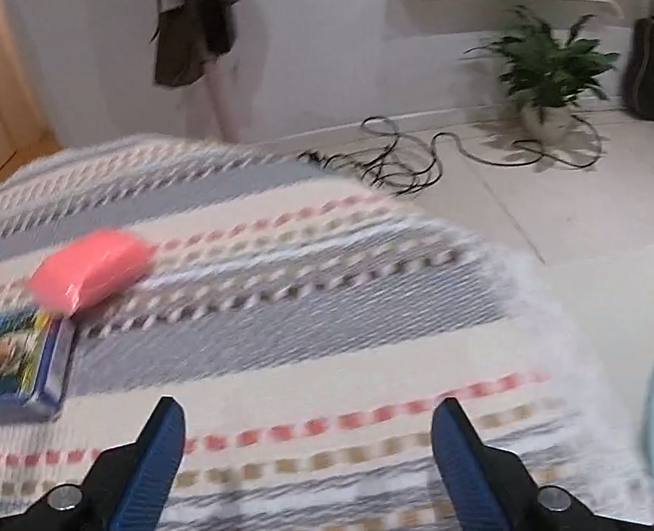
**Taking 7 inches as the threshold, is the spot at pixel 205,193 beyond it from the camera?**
Yep

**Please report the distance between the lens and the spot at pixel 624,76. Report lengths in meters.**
1.787 meters

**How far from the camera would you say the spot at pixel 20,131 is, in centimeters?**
278.9 centimeters

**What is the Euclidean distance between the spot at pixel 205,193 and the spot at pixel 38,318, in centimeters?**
13.5 centimeters

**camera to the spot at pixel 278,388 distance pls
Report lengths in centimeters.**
18.3 centimeters

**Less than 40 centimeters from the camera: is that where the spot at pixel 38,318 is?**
Yep

